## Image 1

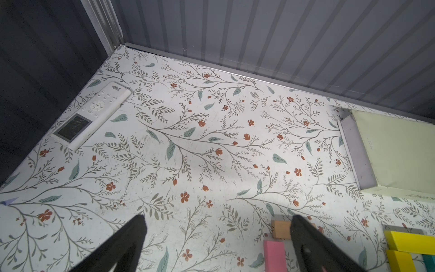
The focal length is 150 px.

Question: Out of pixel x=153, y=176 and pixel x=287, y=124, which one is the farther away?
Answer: Pixel x=287, y=124

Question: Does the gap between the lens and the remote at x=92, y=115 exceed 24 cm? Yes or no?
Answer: Yes

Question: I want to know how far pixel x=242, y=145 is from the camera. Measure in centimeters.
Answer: Approximately 33.3 cm

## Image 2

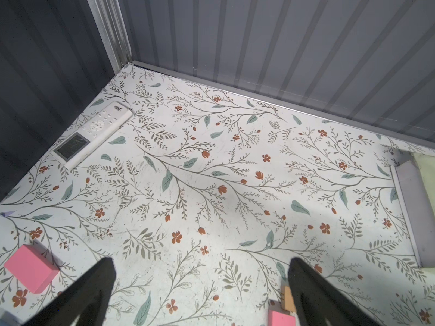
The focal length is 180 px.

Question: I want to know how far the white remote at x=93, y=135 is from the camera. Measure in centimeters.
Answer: Approximately 32.1 cm

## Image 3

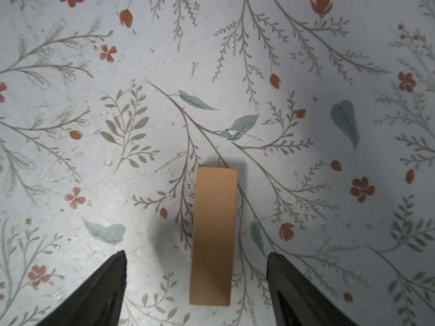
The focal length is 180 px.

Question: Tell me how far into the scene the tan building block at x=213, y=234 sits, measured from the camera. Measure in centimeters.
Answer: Approximately 10.5 cm

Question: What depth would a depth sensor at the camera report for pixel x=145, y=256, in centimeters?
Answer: Approximately 11.3 cm

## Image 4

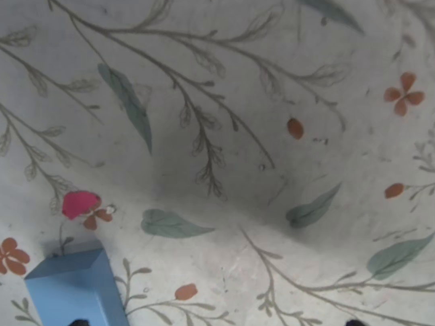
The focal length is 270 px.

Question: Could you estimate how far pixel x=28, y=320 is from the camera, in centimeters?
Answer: Approximately 12.7 cm

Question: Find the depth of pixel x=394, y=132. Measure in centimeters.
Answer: Approximately 10.8 cm

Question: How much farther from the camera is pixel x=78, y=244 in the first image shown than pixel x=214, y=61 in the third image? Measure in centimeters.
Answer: 9.7 cm

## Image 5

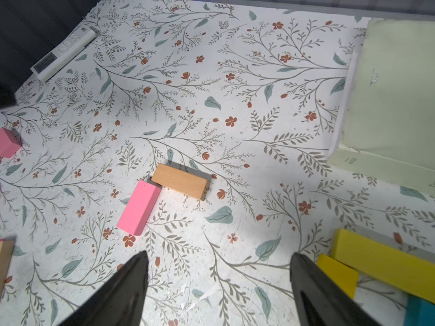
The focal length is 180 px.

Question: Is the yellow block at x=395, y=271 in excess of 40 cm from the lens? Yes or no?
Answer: No

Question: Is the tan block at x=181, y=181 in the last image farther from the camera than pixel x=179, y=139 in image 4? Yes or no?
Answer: Yes

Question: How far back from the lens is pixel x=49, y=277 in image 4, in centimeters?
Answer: Approximately 10.5 cm

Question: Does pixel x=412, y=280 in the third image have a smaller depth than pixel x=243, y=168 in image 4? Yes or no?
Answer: No

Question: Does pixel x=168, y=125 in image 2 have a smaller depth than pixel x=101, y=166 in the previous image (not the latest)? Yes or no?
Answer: No

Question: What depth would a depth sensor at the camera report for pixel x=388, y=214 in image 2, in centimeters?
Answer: Approximately 33.5 cm

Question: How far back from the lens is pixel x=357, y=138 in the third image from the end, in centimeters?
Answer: Approximately 13.7 cm

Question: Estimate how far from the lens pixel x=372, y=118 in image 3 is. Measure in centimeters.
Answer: Approximately 14.0 cm

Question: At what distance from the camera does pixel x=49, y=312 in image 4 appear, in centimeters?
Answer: Approximately 10.9 cm

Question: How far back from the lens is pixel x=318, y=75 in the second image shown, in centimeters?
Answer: Approximately 41.5 cm

